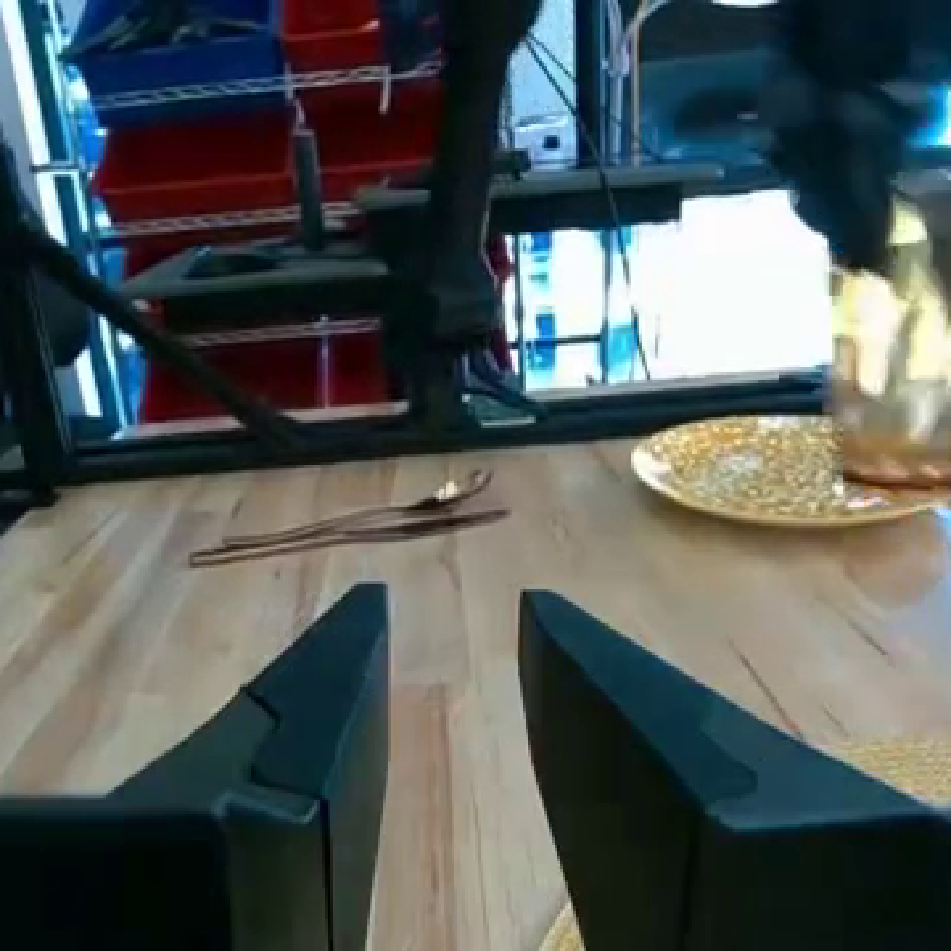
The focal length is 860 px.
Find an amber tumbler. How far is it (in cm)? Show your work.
Position in the image: (920, 307)
Opposite edges: (884, 485), (944, 169)
Size in pixels = √((944 − 884)² + (485 − 169)²) = 322 px
Physical size ≈ 19.7 cm
Depth = focal length × physical size ÷ size in pixels = 860 × 19.7 ÷ 322 = 52.6 cm
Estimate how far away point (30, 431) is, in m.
0.776
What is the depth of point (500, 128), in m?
0.643
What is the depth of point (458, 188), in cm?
66.3
